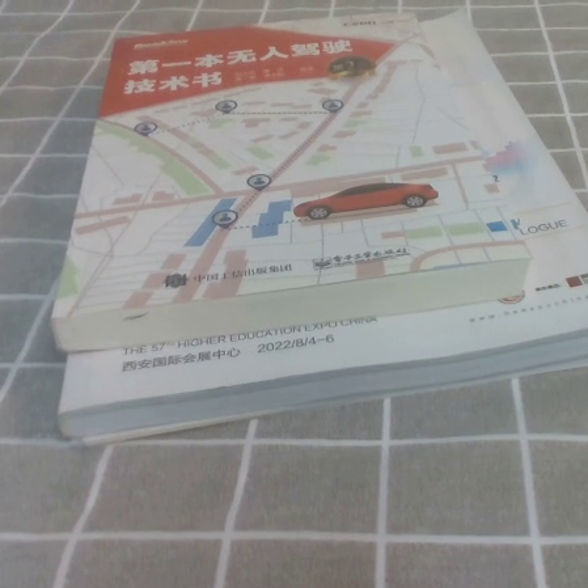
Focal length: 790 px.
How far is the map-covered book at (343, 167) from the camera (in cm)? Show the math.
Actual span ≈ 19.6 cm
Endpoints: (80, 197), (514, 149)
Apparent span = √((514 - 80)² + (197 - 149)²) = 437 px
Distance = focal length × actual span / apparent span = 790 × 19.6 / 437 = 35.4 cm
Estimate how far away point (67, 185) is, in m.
0.402
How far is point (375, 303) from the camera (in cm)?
29.4
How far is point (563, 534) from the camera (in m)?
0.248
